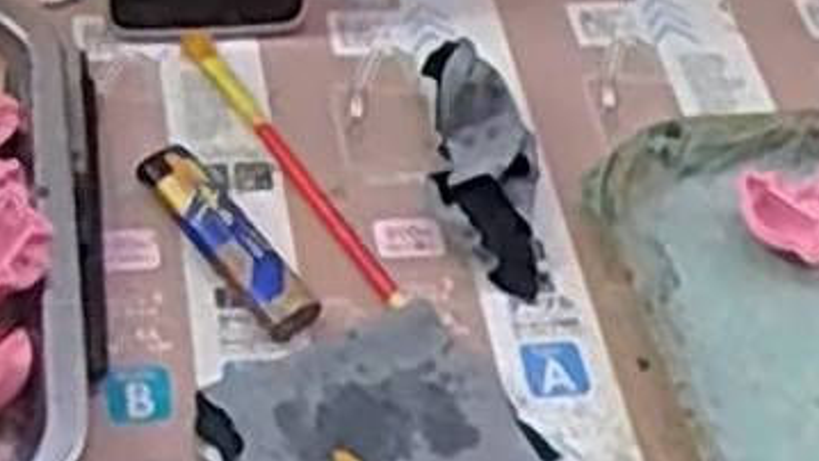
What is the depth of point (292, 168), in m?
0.58
